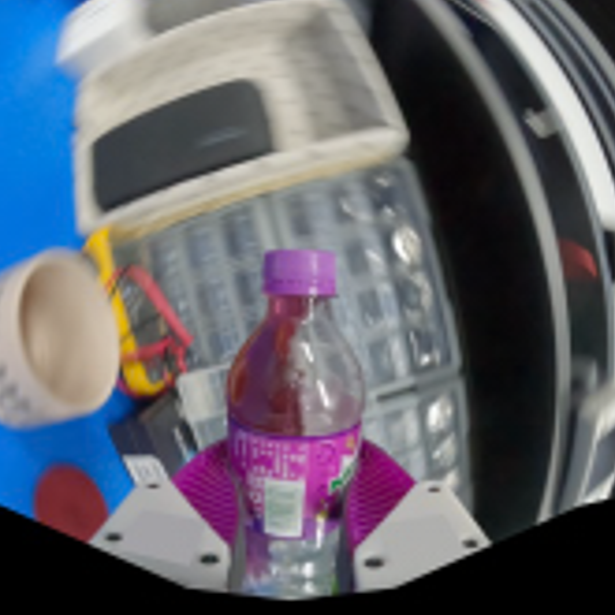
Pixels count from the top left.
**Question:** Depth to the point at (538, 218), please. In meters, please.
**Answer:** 0.24 m

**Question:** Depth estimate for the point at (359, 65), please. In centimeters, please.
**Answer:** 28 cm

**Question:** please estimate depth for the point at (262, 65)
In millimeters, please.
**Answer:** 343 mm

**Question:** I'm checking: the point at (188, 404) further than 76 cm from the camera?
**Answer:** No

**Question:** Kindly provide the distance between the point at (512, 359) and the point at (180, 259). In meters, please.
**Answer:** 0.43 m

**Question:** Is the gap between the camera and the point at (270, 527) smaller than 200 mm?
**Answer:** Yes

